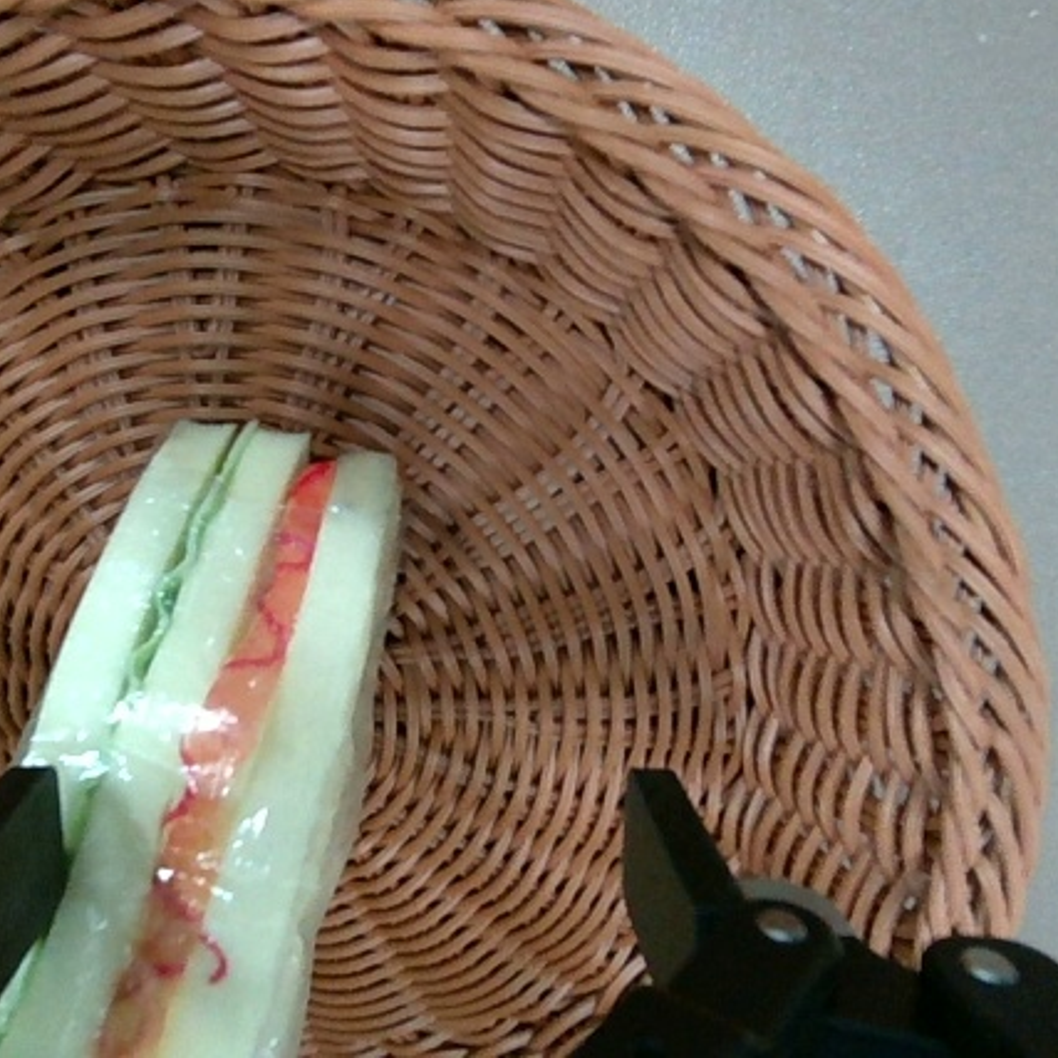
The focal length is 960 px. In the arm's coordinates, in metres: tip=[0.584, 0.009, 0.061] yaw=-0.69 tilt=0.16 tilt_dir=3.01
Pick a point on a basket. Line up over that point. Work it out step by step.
Basket: pixel (665, 365)
Spot straight below the gripper: (351, 783)
Offset right in the picture ≈ 0.053 m
Offset up in the picture ≈ 0.066 m
Picture right, in the arm's axes = (cos(yaw), sin(yaw)) = (cos(-0.69), sin(-0.69)) = (0.771, -0.637)
Picture up, in the arm's axes = (-sin(yaw), cos(yaw)) = (0.637, 0.771)
Move = offset right * picture right + offset up * picture up = 0.053 * (0.771, -0.637) + 0.066 * (0.637, 0.771) = (0.083, 0.017) m
Target = tip + move = (0.584, 0.009) + (0.083, 0.017) = (0.667, 0.026) m
Distance to move = sqrt(0.083^2 + 0.017^2) = 0.085 m
Lined up already (within 0.02 m)? 0.085 >= 0.02, so no
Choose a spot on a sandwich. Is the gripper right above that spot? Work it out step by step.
Sandwich: pixel (231, 714)
Spot straight below the gripper: (351, 783)
Offset right in the picture ≈ -0.017 m
Offset up in the picture ≈ 0.017 m
Picture right, in the arm's axes = (cos(yaw), sin(yaw)) = (cos(-0.69), sin(-0.69)) = (0.771, -0.637)
Picture up, in the arm's axes = (-sin(yaw), cos(yaw)) = (0.637, 0.771)
Move = offset right * picture right + offset up * picture up = -0.017 * (0.771, -0.637) + 0.017 * (0.637, 0.771) = (-0.002, 0.024) m
Target = tip + move = (0.584, 0.009) + (-0.002, 0.024) = (0.582, 0.033) m
Distance to move = sqrt((-0.002)^2 + 0.024^2) = 0.024 m
Lined up (within 0.02 m)? 0.024 >= 0.02, so no
